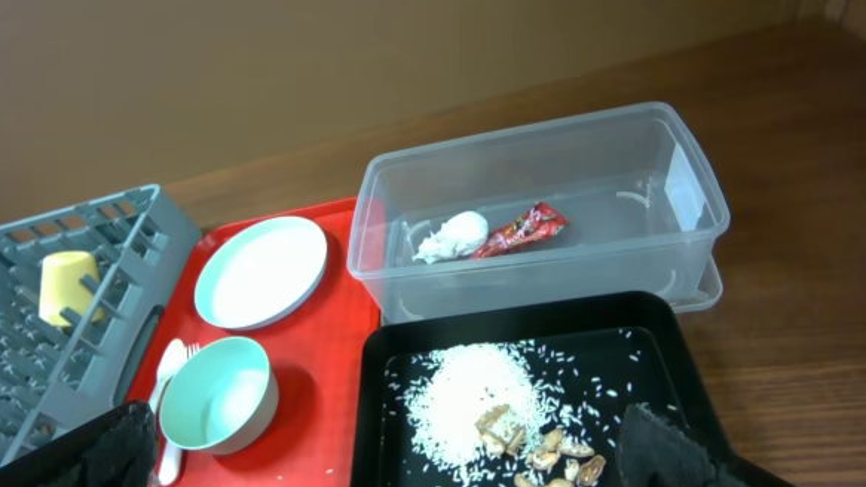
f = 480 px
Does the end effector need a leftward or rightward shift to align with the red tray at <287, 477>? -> left
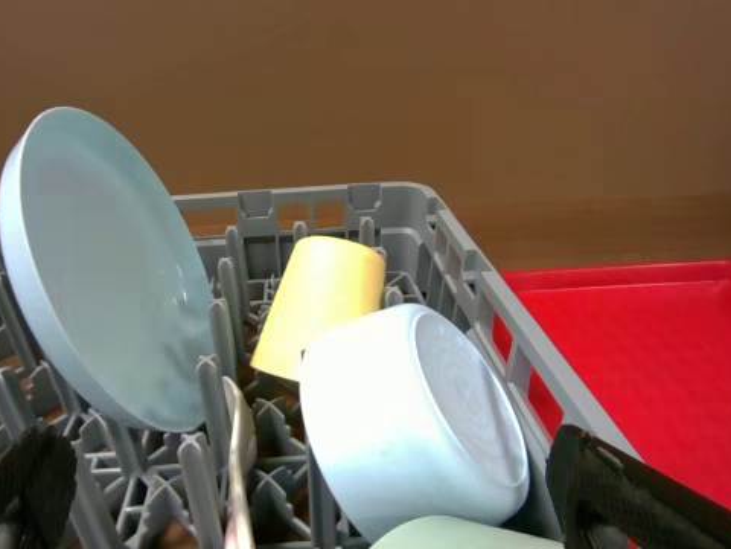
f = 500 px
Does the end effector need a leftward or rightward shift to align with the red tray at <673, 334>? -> right
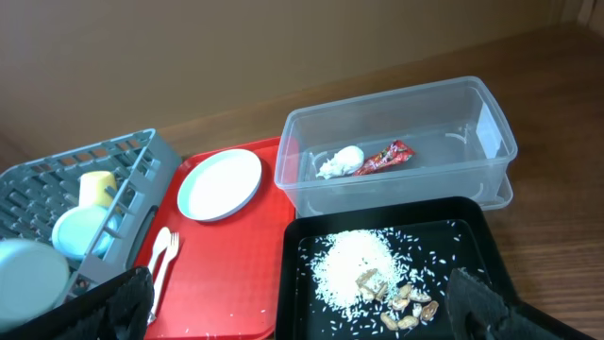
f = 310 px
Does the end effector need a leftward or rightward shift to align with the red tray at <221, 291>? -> left
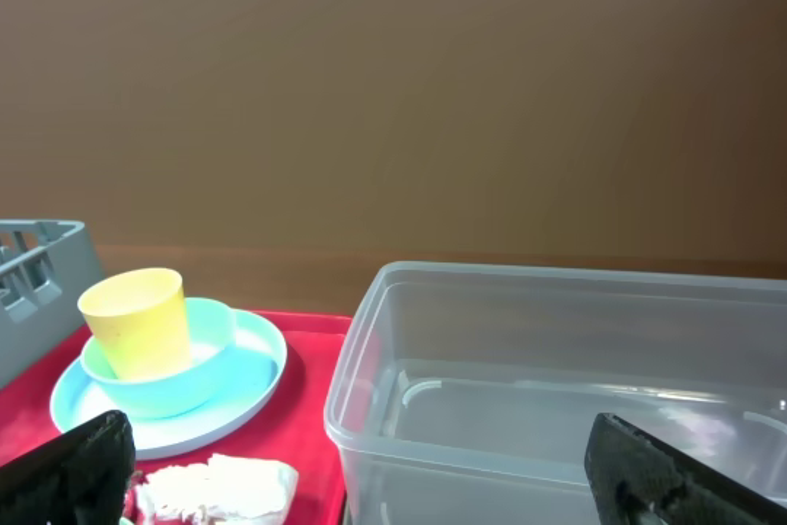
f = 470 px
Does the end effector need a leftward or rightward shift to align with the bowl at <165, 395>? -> left
